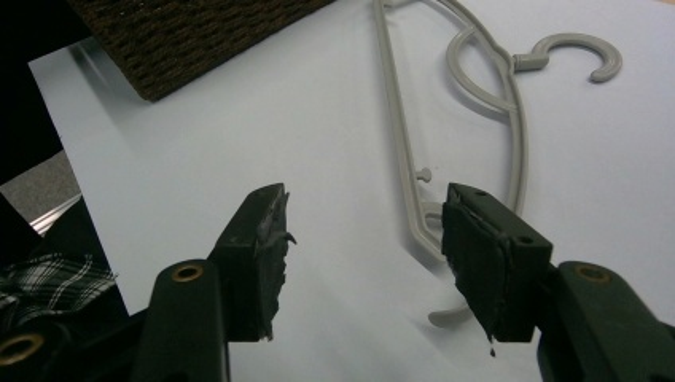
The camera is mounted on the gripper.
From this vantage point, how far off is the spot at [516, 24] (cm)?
33.2
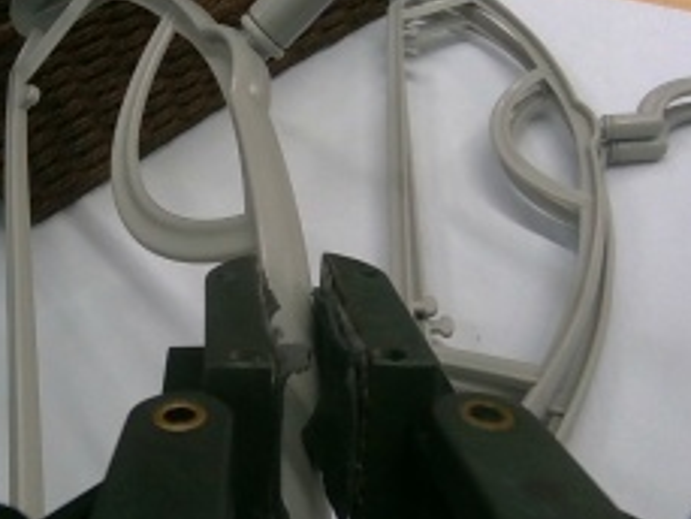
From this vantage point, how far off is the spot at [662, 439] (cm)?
26.7
